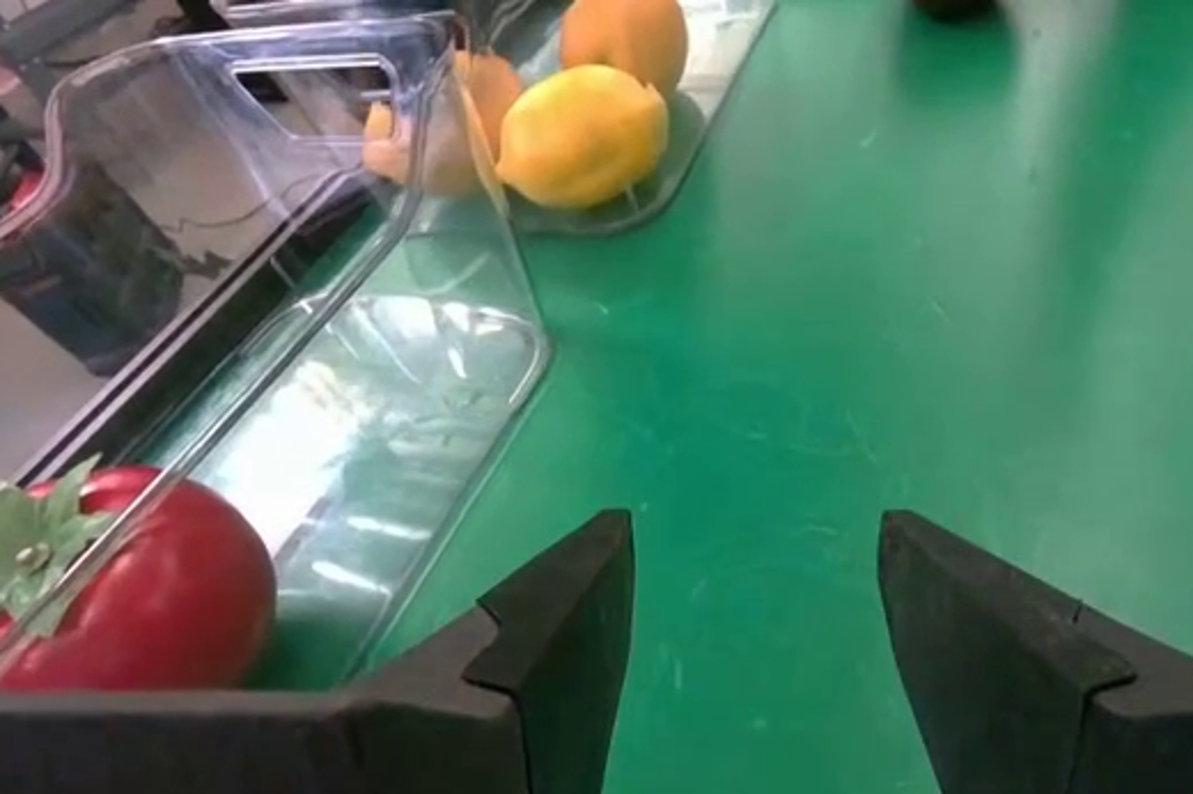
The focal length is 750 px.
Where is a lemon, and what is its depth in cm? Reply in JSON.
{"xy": [583, 129], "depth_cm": 28.6}
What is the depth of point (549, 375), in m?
0.261
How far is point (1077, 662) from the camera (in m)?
0.064
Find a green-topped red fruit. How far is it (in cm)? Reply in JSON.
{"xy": [159, 627], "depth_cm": 16.4}
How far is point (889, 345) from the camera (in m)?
0.234
